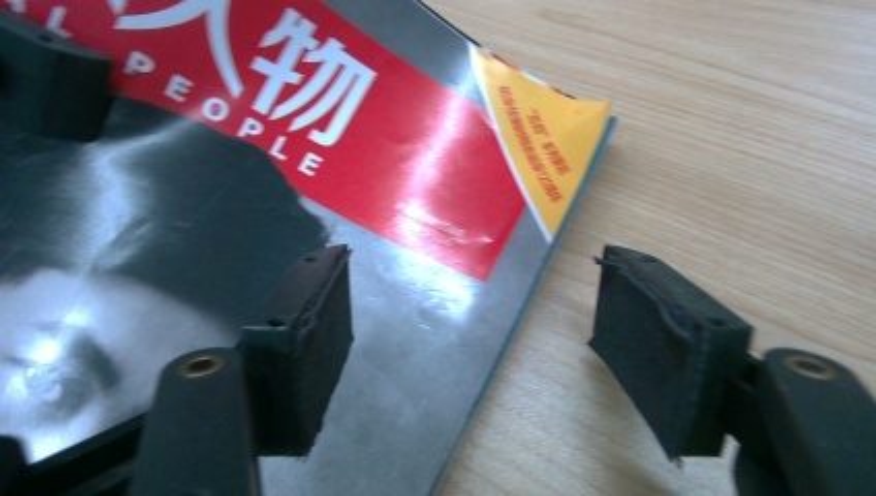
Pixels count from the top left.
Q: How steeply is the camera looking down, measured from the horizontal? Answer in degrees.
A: Approx. 60°.
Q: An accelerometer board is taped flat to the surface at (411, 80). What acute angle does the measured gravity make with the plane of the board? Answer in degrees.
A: Approx. 64°.
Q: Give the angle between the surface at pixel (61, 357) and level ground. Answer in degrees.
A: Approx. 16°.
